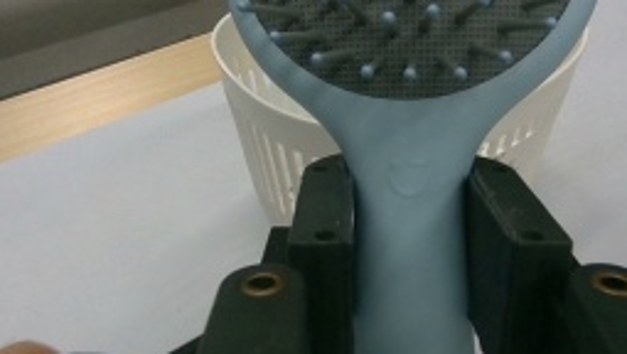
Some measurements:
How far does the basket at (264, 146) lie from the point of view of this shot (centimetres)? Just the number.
21.9
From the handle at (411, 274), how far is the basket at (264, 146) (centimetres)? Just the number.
13.6
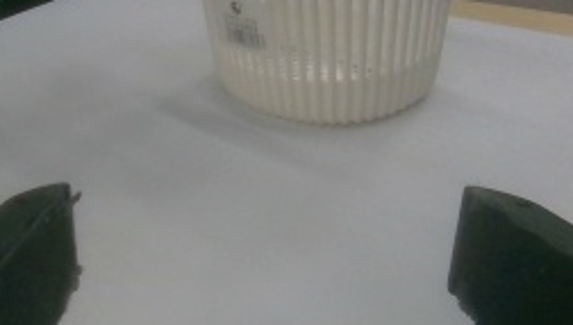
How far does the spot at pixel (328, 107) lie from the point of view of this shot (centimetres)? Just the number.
29.1
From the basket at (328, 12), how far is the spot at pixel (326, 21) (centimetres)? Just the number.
0.5
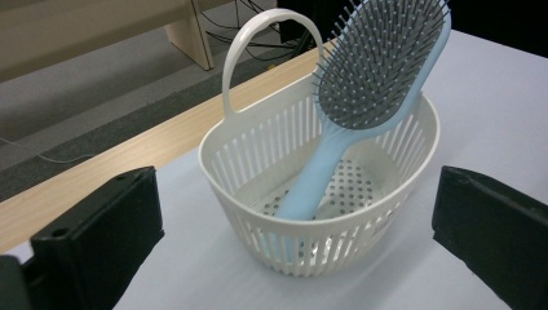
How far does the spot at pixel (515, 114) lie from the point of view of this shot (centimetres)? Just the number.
32.4
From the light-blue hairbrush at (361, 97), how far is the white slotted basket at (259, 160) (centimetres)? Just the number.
9.8
